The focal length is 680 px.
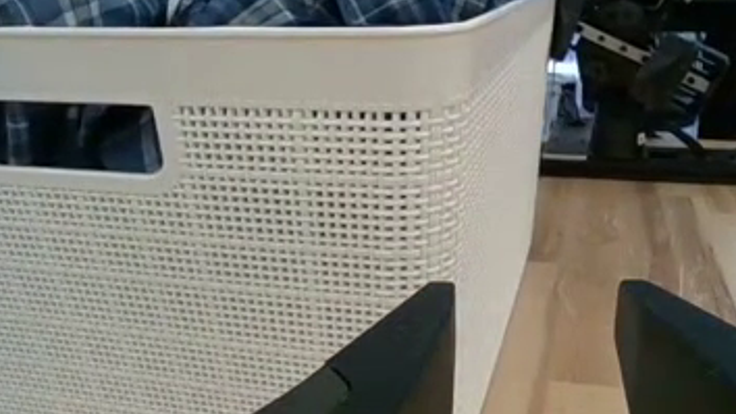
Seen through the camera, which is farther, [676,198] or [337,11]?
[676,198]

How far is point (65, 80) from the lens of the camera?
234 millimetres

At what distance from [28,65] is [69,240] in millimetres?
66

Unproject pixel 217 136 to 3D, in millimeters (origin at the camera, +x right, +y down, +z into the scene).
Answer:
(-48, -23, 228)

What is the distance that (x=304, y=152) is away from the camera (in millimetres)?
222

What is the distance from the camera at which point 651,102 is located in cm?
52.9

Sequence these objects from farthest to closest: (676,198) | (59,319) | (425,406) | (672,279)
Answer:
(676,198) → (672,279) → (59,319) → (425,406)

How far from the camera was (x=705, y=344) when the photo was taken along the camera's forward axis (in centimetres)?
7.3

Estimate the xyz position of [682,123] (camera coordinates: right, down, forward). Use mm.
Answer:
(275, -73, 556)

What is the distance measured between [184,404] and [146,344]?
0.101 ft

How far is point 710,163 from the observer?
2.421ft

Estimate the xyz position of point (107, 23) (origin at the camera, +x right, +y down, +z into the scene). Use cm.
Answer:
(-11.1, -7.9, 30.4)

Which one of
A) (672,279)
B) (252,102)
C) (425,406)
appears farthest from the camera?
(672,279)

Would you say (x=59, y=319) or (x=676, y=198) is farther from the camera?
(x=676, y=198)

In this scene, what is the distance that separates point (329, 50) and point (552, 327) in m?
0.337

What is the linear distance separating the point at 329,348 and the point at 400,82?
106 millimetres

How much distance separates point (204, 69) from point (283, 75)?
26 mm

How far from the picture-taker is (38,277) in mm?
279

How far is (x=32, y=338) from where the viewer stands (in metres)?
0.295

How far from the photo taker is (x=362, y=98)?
0.680 feet

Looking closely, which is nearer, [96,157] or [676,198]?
[96,157]

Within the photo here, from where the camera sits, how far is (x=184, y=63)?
8.63 inches

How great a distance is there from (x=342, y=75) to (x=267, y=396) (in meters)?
0.136
